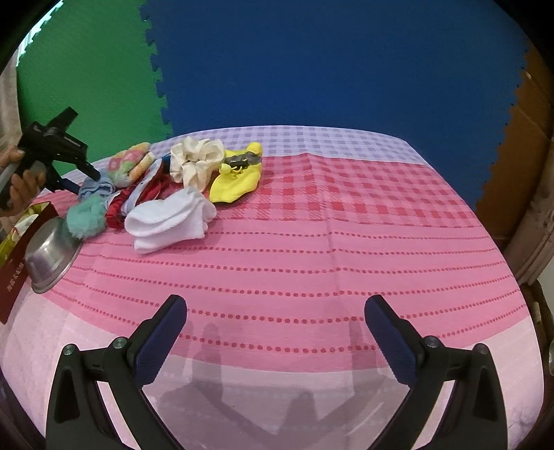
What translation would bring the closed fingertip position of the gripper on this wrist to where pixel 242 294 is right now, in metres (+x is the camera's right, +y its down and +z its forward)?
(-0.025, 0.008, 0.023)

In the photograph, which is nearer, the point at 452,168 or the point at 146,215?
the point at 146,215

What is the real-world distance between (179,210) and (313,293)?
12.5cm

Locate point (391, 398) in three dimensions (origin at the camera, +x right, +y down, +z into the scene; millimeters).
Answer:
(71, 100, 86)

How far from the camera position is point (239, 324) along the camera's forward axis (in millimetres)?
135

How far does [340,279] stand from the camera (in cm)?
15.6

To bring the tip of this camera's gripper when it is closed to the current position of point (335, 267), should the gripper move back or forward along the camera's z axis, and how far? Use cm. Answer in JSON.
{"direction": "forward", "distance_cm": 3.5}

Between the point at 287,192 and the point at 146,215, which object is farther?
the point at 287,192

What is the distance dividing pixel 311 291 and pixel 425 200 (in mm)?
204

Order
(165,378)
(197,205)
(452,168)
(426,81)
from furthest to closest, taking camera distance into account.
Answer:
(452,168) → (426,81) → (197,205) → (165,378)

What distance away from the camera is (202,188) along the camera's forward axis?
25.5 centimetres

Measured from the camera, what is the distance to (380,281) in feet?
0.50

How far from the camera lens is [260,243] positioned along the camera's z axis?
19.0 centimetres

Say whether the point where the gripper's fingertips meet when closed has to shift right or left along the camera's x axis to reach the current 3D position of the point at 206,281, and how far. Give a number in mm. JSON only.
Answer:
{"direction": "left", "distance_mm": 55}

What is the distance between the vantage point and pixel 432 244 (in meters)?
0.17

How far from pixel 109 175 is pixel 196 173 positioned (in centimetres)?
20.0

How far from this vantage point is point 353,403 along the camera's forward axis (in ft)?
0.29

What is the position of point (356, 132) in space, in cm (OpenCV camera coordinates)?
(17.9, -22.1, 40.3)

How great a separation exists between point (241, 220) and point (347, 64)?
1.339 ft

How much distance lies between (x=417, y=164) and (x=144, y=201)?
0.42 m

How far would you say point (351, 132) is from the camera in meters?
0.40

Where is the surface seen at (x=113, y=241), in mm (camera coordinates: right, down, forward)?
(-192, 8, 203)

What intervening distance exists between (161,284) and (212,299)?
0.165 ft

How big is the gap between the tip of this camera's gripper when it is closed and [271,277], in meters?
0.03

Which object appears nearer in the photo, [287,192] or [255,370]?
[255,370]

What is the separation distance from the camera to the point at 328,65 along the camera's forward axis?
13.17 inches

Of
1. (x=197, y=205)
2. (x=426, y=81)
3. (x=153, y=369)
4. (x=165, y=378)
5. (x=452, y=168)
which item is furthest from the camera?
(x=452, y=168)
